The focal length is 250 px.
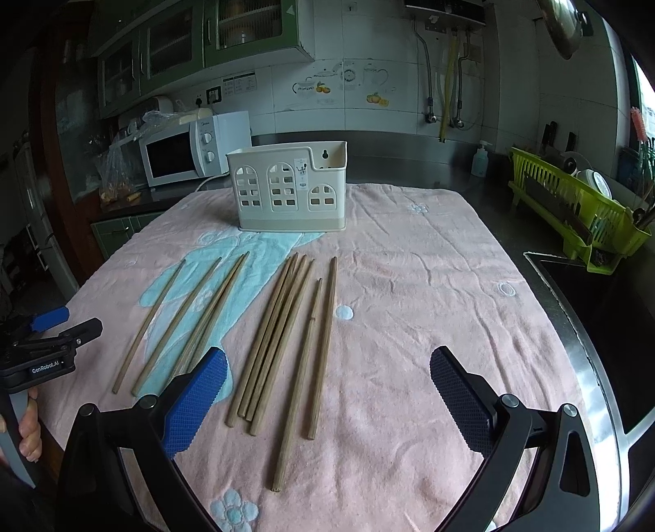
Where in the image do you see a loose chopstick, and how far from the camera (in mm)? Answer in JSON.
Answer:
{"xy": [145, 324], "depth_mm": 261}

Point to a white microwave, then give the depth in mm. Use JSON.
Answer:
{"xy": [179, 153], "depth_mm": 800}

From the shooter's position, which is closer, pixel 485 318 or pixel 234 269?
pixel 485 318

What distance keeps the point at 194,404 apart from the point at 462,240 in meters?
0.437

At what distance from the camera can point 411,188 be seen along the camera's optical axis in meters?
0.611

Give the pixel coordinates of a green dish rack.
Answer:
[581,208]

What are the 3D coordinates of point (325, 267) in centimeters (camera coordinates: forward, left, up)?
(34.0, 0.2, 1.6)

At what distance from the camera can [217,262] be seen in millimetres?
359

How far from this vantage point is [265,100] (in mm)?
952

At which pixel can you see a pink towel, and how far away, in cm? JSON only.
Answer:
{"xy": [430, 286], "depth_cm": 29.2}

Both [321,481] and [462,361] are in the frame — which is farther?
[462,361]

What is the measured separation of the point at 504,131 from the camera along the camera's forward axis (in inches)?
28.89

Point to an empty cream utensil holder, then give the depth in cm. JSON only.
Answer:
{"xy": [286, 192], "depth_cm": 38.4}

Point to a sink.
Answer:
(593, 327)

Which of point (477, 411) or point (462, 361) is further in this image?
point (462, 361)

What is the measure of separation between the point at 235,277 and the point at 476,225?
455mm

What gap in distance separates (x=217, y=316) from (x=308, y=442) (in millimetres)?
175

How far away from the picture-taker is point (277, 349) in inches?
9.18

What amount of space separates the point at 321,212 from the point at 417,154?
0.885 metres

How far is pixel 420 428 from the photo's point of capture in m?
0.166

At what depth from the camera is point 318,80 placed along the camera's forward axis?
87.6 centimetres

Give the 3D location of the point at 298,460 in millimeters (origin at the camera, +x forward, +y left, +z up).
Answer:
(152, 21, -136)

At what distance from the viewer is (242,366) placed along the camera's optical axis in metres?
0.223
